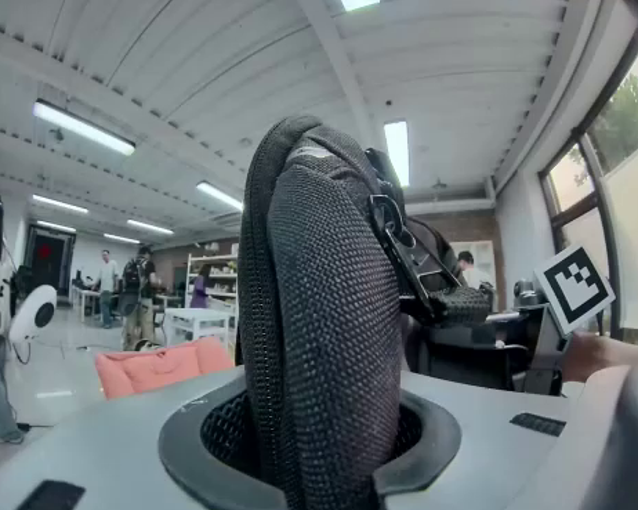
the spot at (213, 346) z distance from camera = 3.1 ft.
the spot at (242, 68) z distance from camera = 4.5 ft.
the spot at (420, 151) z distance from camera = 8.1 ft.
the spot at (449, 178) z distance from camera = 10.0 ft.
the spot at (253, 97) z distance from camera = 5.6 ft.
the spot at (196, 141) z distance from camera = 7.2 ft.
